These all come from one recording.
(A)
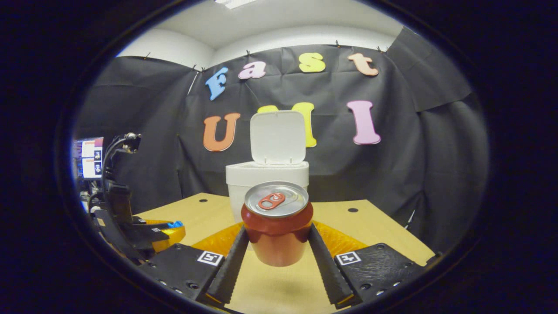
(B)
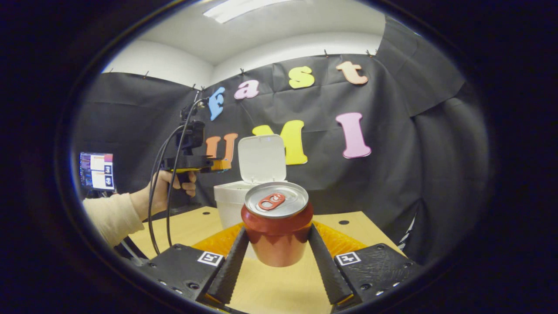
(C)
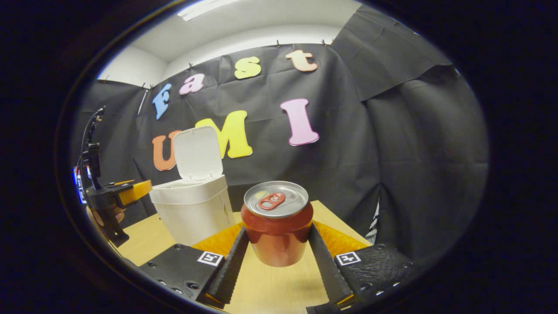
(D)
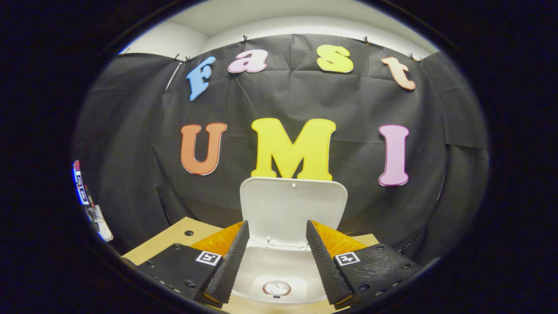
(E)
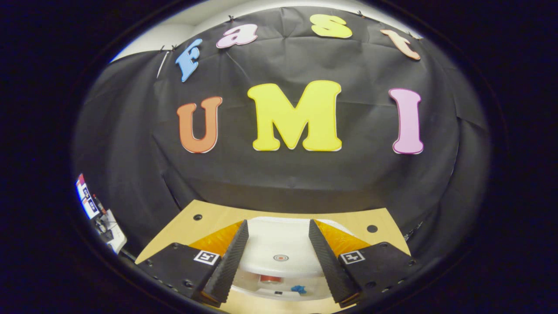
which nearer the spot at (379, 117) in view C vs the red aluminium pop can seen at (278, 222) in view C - the red aluminium pop can seen at (278, 222) in view C
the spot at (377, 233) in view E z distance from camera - 436 mm
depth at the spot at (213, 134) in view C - 413 mm
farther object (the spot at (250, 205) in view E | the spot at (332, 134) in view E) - the spot at (250, 205) in view E
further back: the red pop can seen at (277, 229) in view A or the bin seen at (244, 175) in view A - the bin
